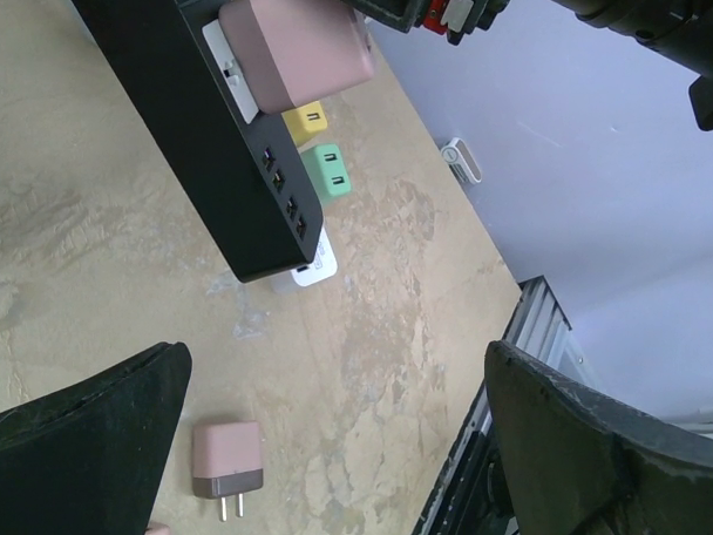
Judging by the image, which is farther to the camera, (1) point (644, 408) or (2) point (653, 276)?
(1) point (644, 408)

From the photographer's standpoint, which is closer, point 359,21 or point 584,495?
point 584,495

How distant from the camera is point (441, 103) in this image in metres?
0.638

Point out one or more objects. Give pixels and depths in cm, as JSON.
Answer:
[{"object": "pink plug", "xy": [296, 46], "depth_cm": 17.3}, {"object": "strip", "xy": [209, 135], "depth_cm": 17.3}]

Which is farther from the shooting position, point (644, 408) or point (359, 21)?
point (644, 408)

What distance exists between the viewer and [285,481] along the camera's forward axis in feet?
1.242

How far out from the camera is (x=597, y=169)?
592 mm

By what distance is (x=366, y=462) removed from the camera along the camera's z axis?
0.436 m

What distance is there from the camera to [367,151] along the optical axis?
0.529 meters

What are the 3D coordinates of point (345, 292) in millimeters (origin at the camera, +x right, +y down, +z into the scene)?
(-10, 23, 464)

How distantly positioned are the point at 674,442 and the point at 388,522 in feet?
1.360

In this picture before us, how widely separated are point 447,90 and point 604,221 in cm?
25.6

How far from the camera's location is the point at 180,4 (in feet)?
0.505

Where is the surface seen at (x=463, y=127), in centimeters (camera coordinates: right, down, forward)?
(13.8, -17.9, 64.3)

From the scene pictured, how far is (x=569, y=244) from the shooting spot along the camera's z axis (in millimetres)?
670

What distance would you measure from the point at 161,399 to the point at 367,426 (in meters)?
0.341

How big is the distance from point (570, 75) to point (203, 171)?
1.633 feet

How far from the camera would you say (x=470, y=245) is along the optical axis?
62.7 cm
